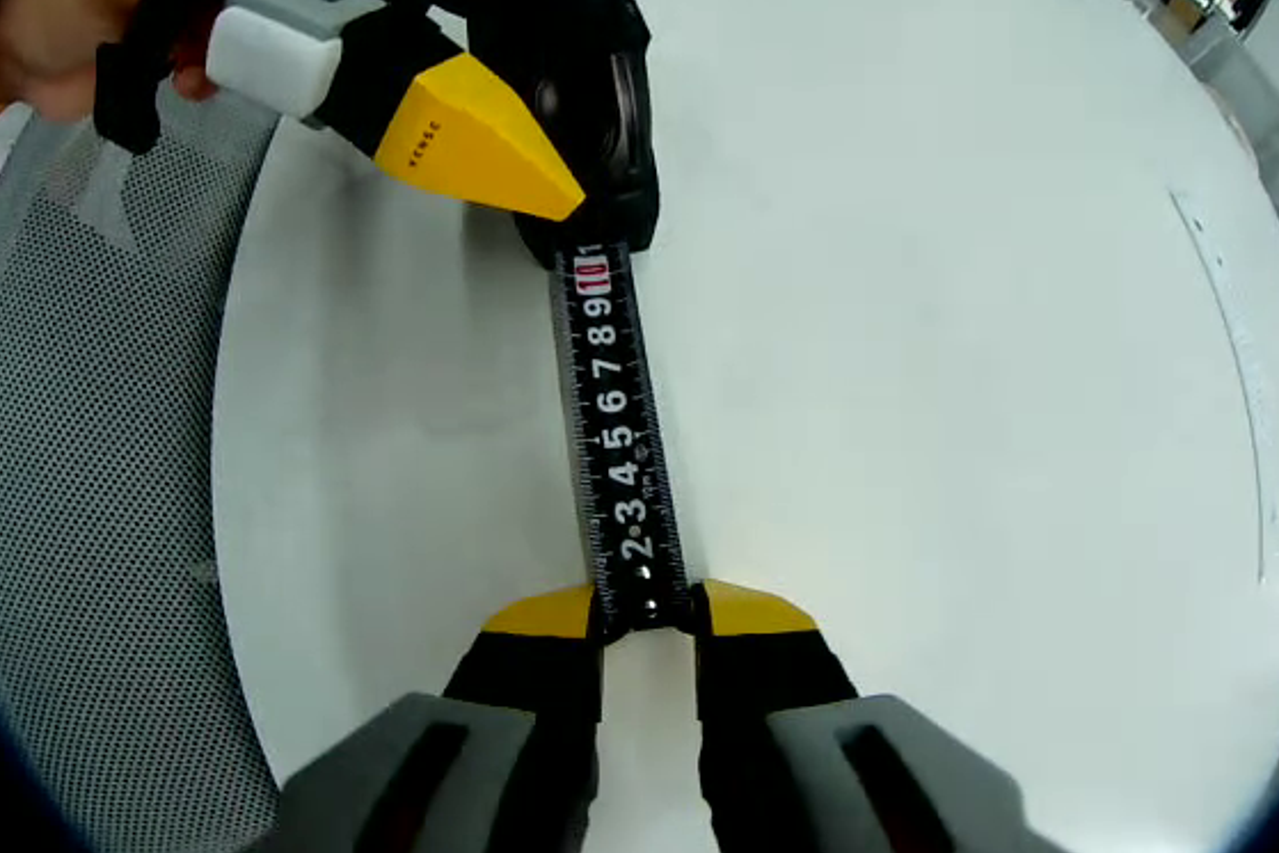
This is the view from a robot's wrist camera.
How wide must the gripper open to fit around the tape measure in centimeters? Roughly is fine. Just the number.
2
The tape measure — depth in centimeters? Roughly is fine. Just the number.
12
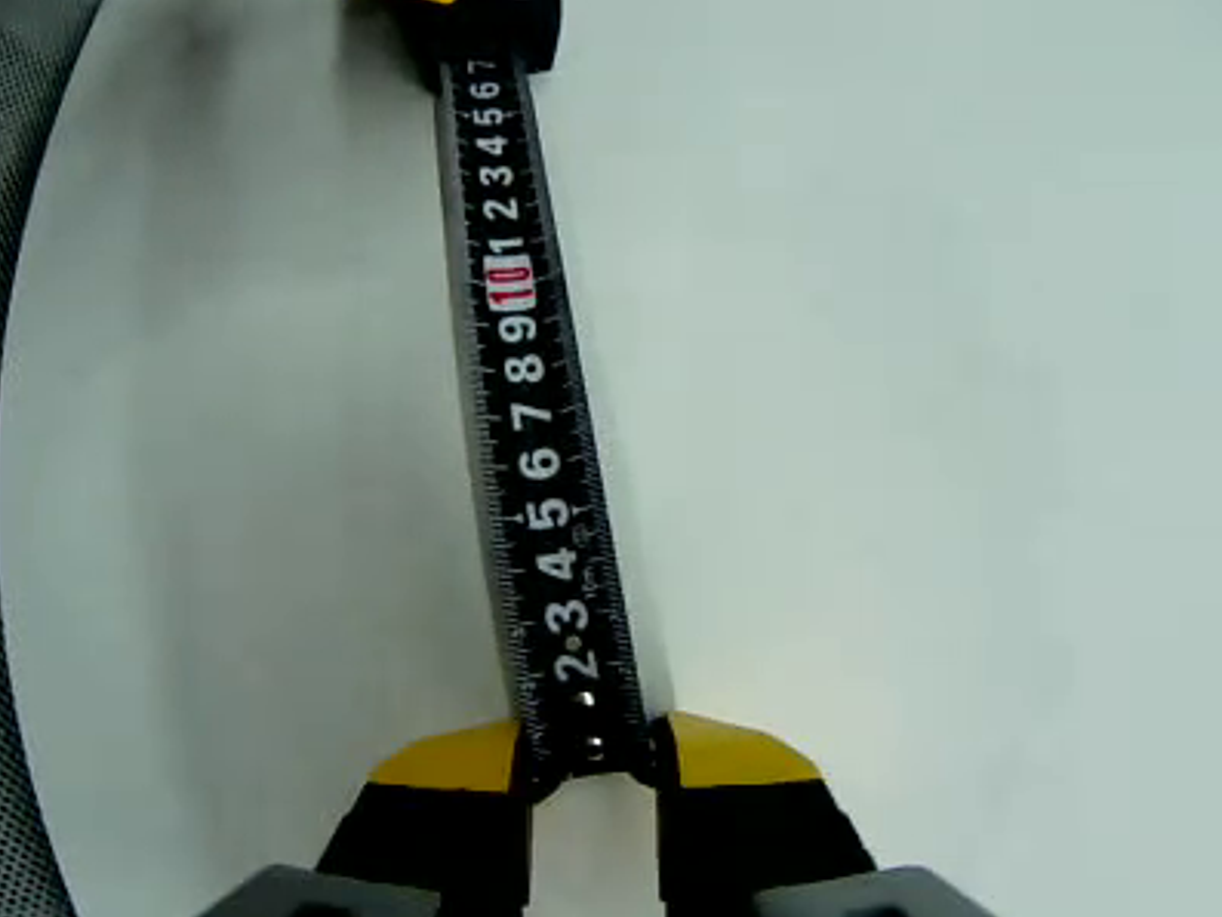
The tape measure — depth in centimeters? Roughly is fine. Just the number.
12
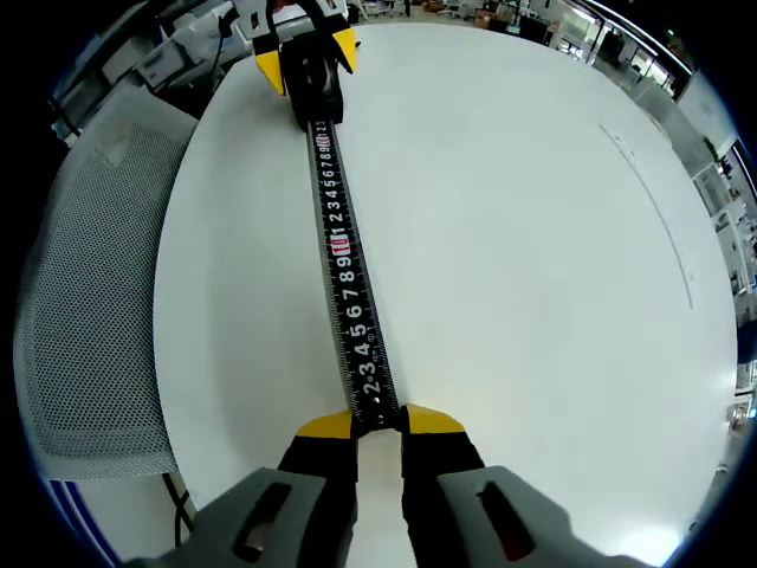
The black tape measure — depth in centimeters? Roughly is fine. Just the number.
12
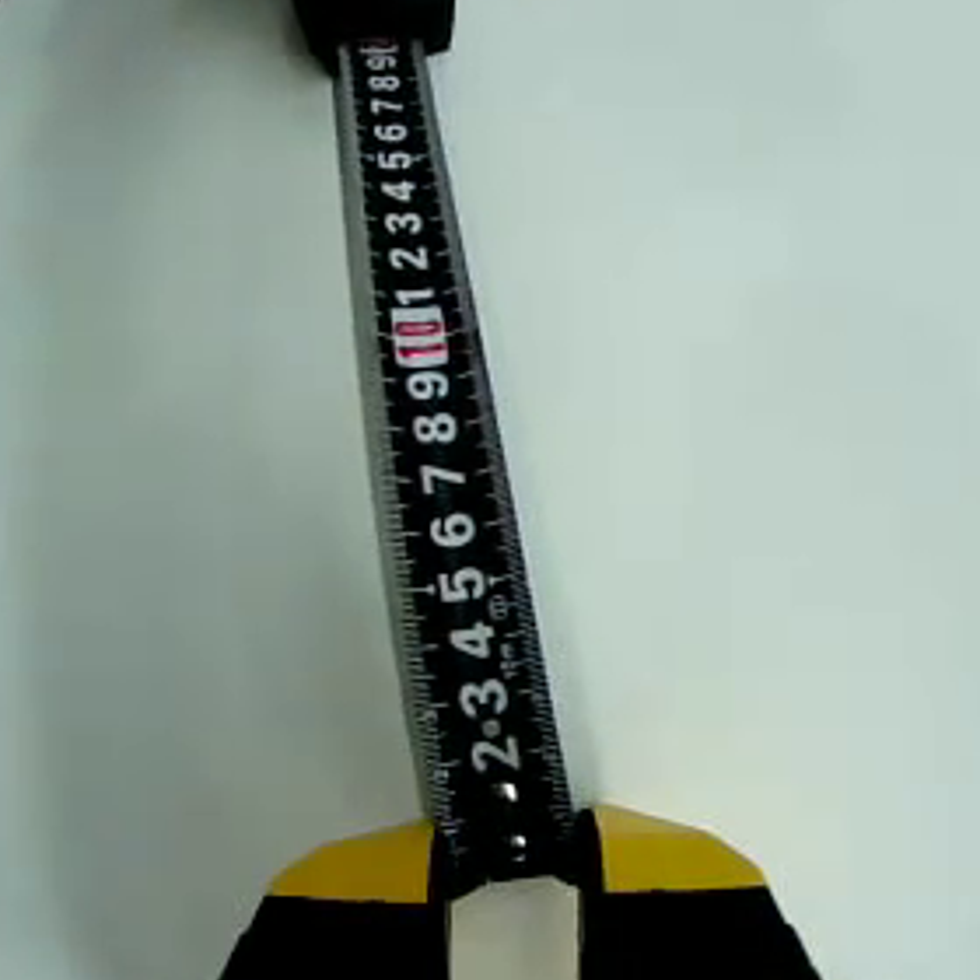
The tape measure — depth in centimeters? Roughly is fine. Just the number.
12
